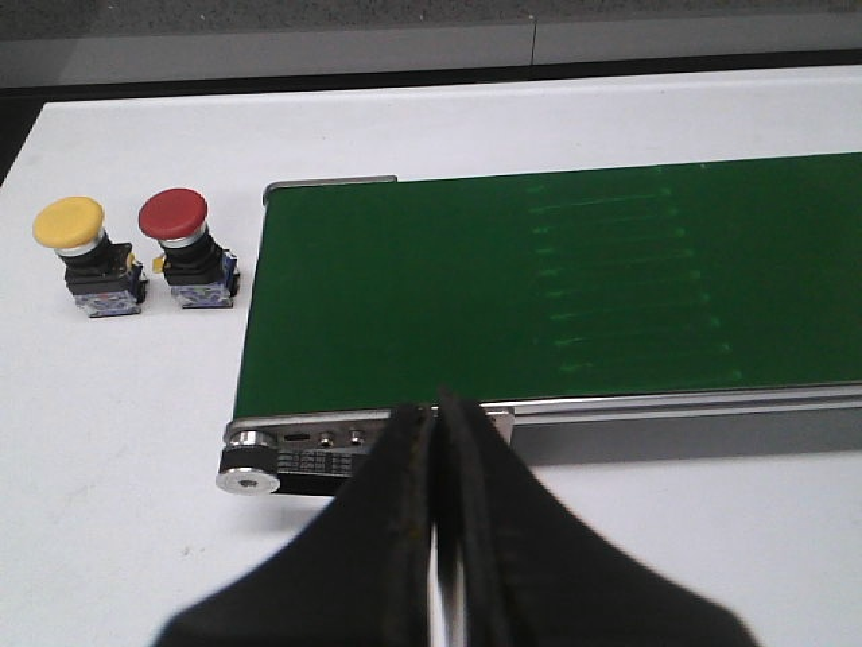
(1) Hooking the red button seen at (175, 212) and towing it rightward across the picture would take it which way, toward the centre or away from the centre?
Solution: Toward the centre.
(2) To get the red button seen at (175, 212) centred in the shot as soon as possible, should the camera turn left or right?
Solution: Left.
